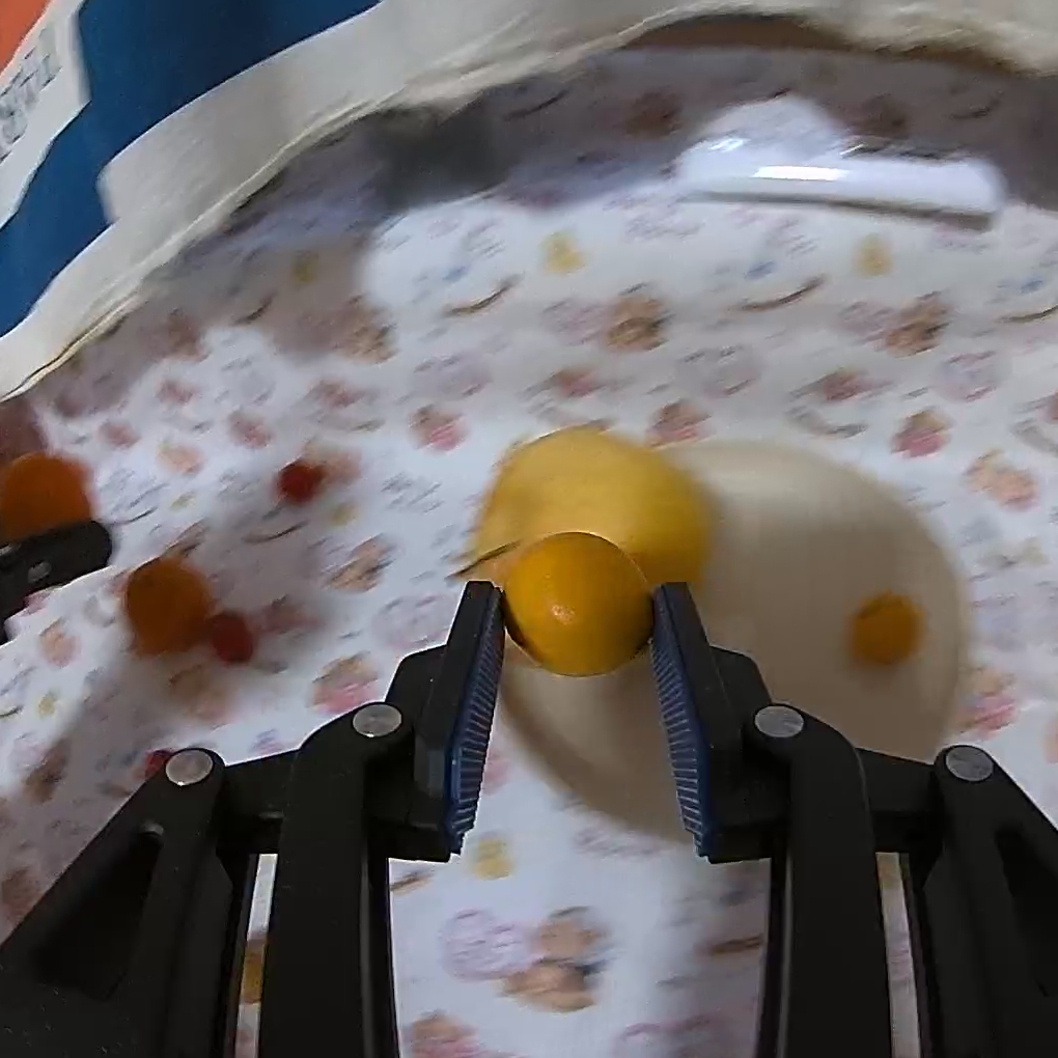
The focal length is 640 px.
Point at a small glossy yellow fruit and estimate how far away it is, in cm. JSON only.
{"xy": [574, 602], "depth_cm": 11.3}
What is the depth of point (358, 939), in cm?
4.5
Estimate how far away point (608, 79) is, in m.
0.335
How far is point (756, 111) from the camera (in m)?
0.314
